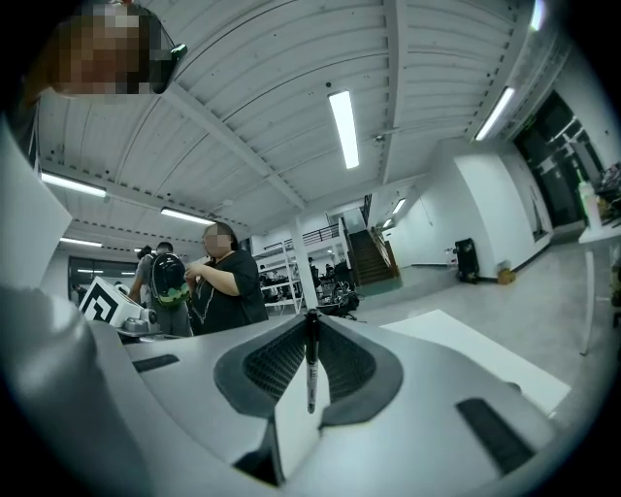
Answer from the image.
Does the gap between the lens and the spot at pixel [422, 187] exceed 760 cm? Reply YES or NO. NO.
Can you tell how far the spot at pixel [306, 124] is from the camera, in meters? Approximately 1.551 m.
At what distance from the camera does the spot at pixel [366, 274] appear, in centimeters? Approximately 420.8 cm.
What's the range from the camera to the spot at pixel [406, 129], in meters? Approximately 1.582 m.
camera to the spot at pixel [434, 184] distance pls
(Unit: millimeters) Approximately 2606 mm.
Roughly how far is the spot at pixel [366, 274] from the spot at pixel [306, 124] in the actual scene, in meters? Approximately 3.958 m.
